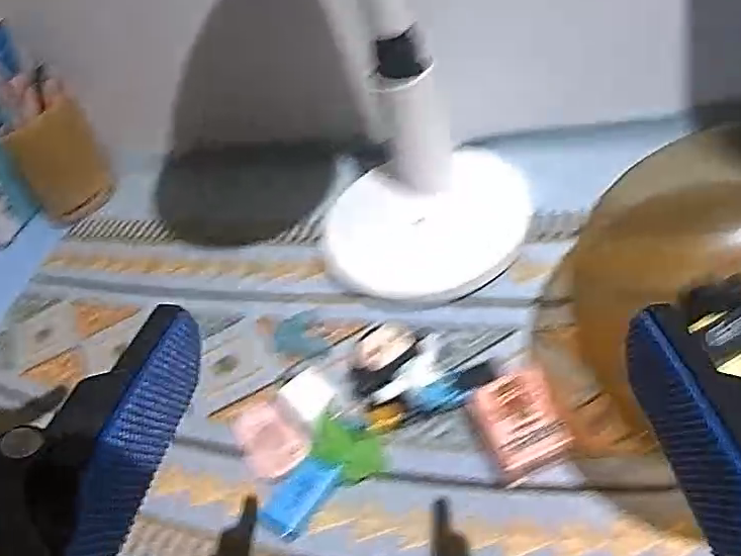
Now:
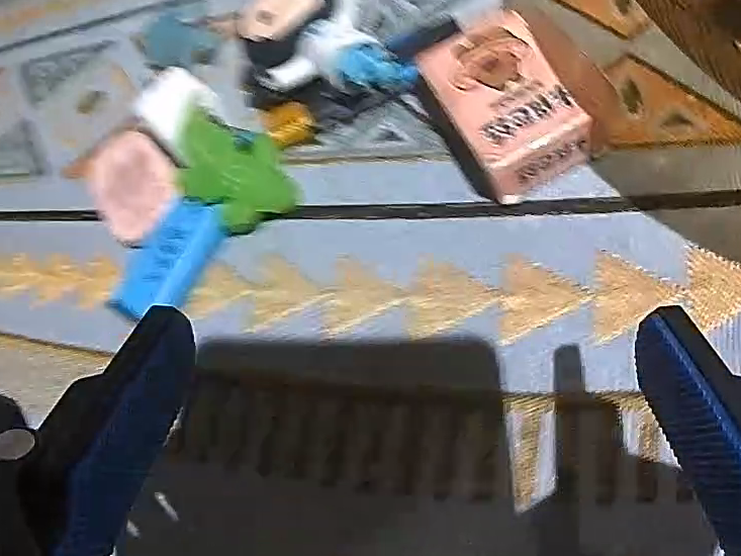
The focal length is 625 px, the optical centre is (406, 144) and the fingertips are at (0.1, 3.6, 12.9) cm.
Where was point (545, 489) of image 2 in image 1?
out of view
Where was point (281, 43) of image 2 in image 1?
[385, 372]
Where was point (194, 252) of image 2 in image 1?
[318, 493]
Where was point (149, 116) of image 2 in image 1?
[290, 401]
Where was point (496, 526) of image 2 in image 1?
out of view
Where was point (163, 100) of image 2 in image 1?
[301, 392]
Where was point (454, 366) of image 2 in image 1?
out of view
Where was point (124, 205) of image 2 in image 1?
[266, 453]
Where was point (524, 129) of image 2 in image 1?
[531, 442]
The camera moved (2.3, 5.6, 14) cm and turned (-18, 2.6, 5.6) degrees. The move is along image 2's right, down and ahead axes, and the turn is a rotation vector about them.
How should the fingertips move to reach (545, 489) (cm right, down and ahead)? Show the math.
Match in image 1: out of view, so can't triangulate
Depth ≈ 13.9 cm
Right of the camera ≈ 3.5 cm
Down from the camera ≈ 8.8 cm
Offset = (right, down, depth) − fingertips = (3.5, 8.8, 13.9) − (0.1, 3.6, 12.9) = (3.4, 5.2, 1.0) cm
Between the fingers? no
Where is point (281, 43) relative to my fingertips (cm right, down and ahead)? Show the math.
Match in image 1: (385, 372)
Lens distortion: too large to triangulate
Depth ≈ 21.9 cm
Right of the camera = (x − centre x) × depth / focal length = (281 − 406) × 21.9 / 625 = -4.4 cm
Down from the camera = (y − centre y) × depth / focal length = (43 − 144) × 21.9 / 625 = -3.5 cm
Offset = (right, down, depth) − fingertips = (-4.4, -3.5, 21.9) − (0.1, 3.6, 12.9) = (-4.5, -7.1, 9.0) cm
Between the fingers? no
